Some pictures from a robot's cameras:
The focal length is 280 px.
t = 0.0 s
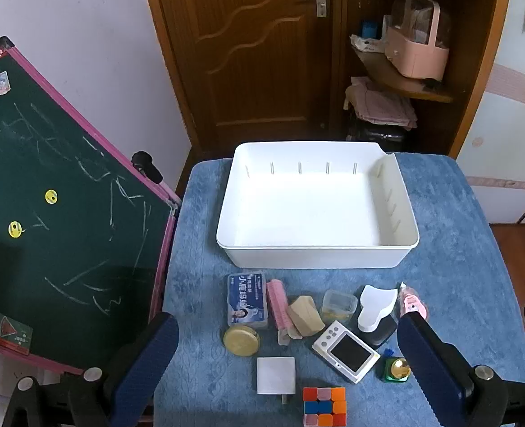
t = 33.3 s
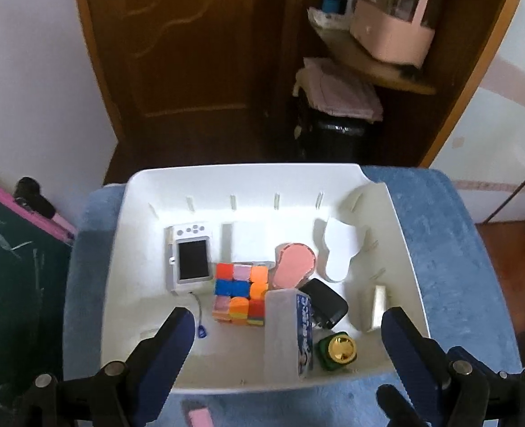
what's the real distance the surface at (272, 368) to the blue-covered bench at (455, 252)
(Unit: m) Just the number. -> 0.326
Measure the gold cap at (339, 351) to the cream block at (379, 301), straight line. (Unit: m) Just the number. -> 0.071
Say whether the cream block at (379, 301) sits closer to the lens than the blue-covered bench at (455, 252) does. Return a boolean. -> True
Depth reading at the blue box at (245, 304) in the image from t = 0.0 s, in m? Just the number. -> 0.383
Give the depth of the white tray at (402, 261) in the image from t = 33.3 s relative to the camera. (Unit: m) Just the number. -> 0.260
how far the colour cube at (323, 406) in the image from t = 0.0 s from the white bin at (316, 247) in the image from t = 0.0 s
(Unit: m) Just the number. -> 0.212
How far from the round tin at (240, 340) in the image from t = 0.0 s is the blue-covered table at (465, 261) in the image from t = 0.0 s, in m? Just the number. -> 0.414
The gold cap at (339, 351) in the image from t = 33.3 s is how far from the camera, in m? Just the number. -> 0.238
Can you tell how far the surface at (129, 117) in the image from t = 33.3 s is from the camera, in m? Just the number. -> 1.191
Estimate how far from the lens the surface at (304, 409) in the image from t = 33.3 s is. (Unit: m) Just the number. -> 0.236
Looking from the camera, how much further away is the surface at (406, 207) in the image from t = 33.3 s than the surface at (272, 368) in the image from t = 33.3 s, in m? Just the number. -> 0.169
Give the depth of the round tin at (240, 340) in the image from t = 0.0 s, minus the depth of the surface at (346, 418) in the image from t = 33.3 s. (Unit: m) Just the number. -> 0.125
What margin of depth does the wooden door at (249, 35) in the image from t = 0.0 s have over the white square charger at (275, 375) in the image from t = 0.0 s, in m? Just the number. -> 0.783
